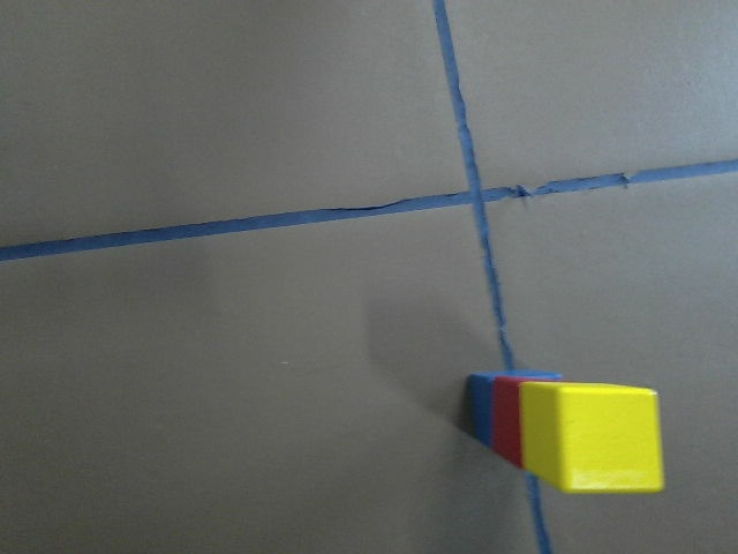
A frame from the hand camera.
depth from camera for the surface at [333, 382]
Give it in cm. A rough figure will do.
around 39 centimeters
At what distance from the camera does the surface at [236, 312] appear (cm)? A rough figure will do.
around 39 centimeters
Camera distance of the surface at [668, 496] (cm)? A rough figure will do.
around 41 centimeters
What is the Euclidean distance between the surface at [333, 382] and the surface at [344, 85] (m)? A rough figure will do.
around 0.23 meters
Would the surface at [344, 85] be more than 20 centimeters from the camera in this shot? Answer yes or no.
yes
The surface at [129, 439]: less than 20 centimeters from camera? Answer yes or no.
no
